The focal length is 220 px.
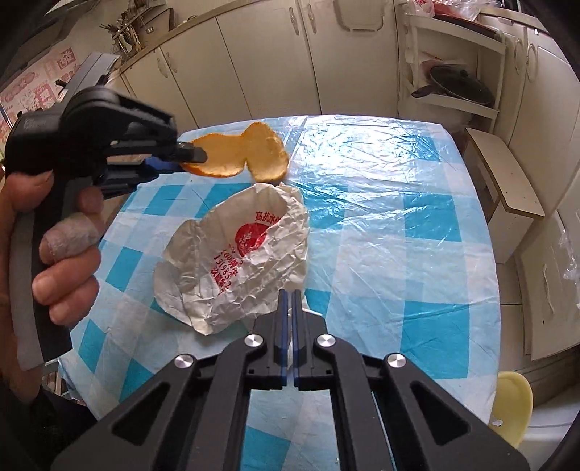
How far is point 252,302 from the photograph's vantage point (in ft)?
0.462

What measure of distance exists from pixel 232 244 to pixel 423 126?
0.302m

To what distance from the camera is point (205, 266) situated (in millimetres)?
172

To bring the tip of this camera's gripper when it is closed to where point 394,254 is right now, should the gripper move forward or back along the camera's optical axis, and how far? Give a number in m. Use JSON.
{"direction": "forward", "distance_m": 0.034}

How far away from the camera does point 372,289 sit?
153 millimetres

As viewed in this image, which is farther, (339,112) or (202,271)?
(339,112)

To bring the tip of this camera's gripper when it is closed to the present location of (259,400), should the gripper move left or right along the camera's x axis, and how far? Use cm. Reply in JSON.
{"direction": "left", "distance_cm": 2.2}

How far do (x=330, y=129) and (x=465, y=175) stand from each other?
0.622 feet

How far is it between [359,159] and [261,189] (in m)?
0.130

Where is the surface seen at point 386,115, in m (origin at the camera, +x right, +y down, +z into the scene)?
(0.438, -0.583, 0.829)

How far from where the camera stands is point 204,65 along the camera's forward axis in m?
0.768

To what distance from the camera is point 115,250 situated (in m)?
0.244

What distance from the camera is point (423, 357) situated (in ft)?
0.378

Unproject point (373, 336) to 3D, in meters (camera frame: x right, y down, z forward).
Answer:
(0.056, 0.063, 0.134)

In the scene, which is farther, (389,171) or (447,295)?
(389,171)

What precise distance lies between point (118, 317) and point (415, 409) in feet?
0.878

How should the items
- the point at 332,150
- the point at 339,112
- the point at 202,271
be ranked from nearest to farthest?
the point at 202,271 < the point at 332,150 < the point at 339,112

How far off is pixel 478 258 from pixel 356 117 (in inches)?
10.11

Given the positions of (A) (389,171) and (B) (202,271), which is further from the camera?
(A) (389,171)

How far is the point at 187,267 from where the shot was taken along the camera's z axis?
17.0 cm

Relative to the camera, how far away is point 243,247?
172 mm

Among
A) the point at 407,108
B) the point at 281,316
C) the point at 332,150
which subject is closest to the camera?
the point at 281,316

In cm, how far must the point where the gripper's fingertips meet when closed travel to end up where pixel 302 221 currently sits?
5.8

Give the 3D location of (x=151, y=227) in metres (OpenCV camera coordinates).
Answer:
(-0.179, -0.020, 0.249)

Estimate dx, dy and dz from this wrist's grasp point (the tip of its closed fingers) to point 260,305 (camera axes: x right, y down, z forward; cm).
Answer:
(-2.0, 0.4, 1.2)

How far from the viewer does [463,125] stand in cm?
56.1

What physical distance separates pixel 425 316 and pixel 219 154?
0.221 metres
